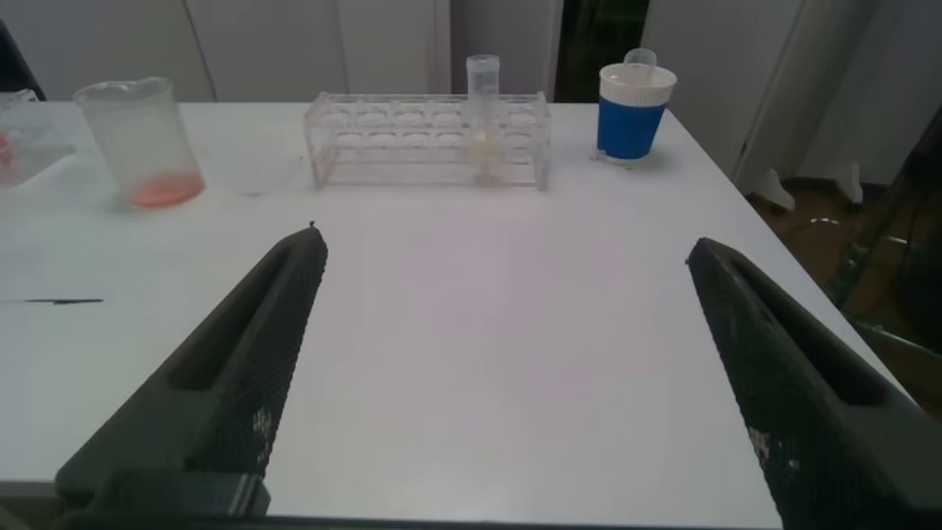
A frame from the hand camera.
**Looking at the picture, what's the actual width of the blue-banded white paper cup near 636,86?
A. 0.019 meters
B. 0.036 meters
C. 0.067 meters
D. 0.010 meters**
C

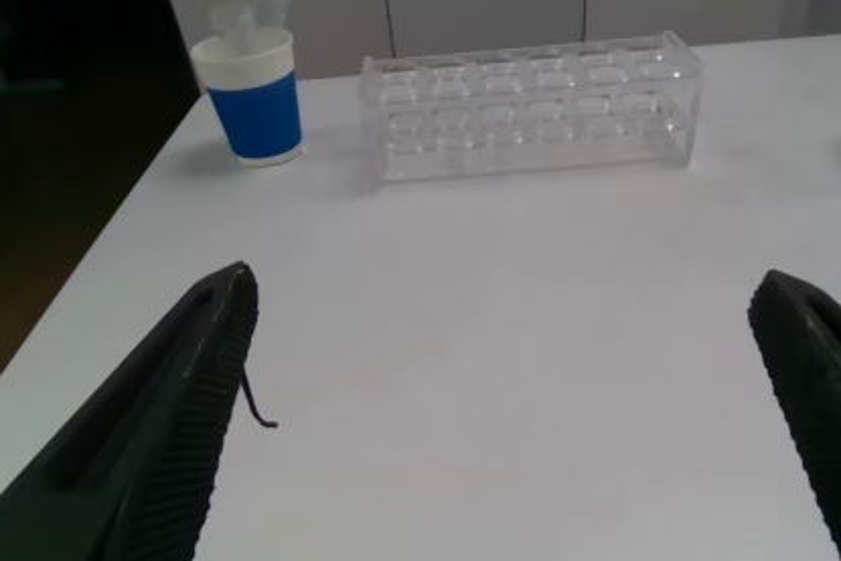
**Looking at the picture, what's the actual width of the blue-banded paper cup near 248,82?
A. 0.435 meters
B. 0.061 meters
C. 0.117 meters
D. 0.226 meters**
B

